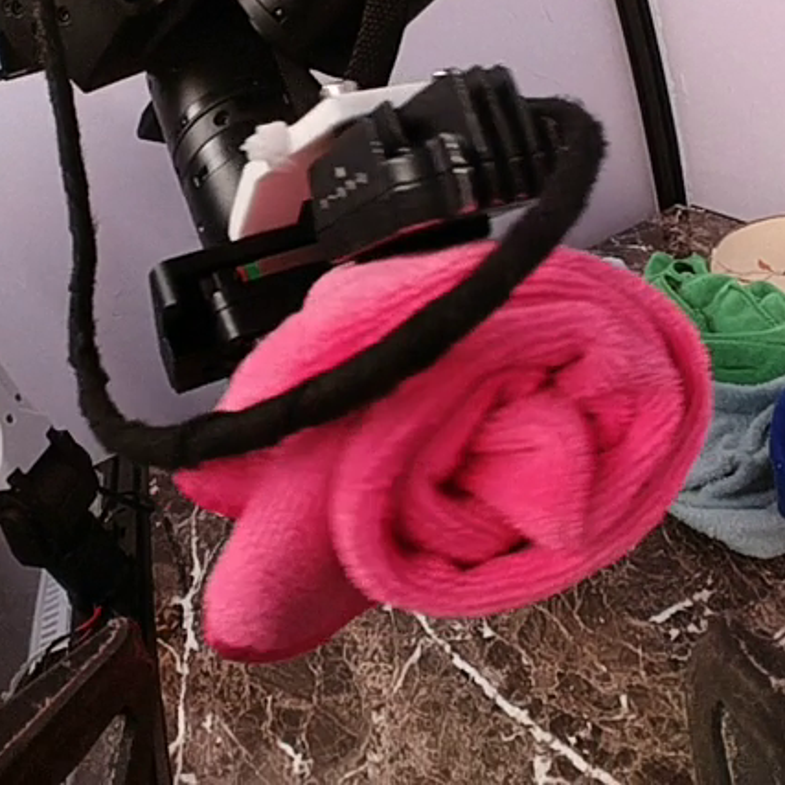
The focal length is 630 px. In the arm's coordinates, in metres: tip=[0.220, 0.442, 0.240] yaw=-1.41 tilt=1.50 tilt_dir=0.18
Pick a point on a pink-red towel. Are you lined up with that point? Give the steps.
Pink-red towel: pixel (523, 462)
Spot straight below the gripper: (420, 665)
Error right in the picture ≈ 0.024 m
Error up in the picture ≈ 0.014 m
Picture right, in the arm's axes = (cos(yaw), sin(yaw)) = (cos(-1.41), sin(-1.41)) = (0.160, -0.987)
Picture up, in the arm's axes = (-sin(yaw), cos(yaw)) = (0.987, 0.160)
Move = error right · picture right + error up · picture up = 0.024 · (0.160, -0.987) + 0.014 · (0.987, 0.160) = (0.018, -0.021) m
Target = tip + move = (0.220, 0.442) + (0.018, -0.021) = (0.238, 0.421) m
Length of the move = √(0.018² + (-0.021)²) = 0.028 m
Lined up (within 0.02 m)? 0.028 ≥ 0.02, so no
